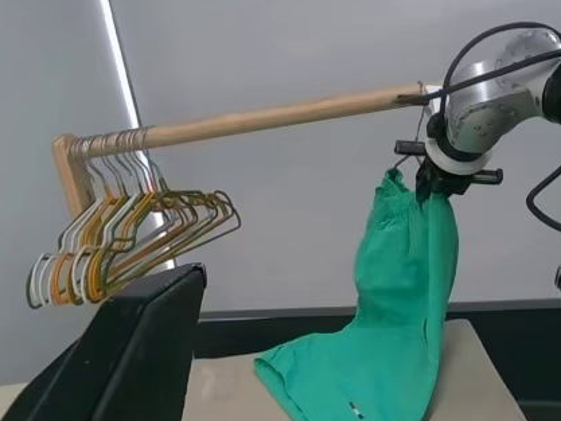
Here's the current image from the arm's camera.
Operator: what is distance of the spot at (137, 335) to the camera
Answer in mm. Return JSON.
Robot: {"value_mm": 73}
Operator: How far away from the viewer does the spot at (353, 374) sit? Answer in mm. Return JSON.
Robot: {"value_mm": 586}
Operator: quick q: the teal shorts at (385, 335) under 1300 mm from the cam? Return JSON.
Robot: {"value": true}
